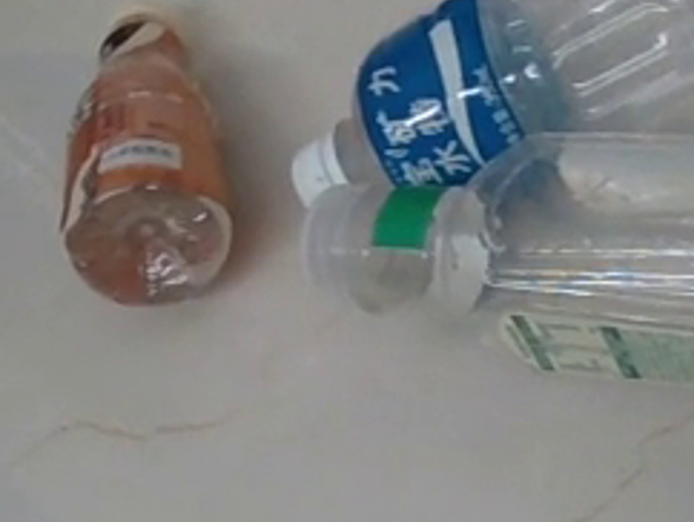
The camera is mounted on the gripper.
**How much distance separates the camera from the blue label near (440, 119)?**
13.5 inches

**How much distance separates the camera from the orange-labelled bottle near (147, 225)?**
15.0 inches

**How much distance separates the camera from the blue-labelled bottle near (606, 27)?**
12.7 inches

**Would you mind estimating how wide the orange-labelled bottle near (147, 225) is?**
2.0 inches

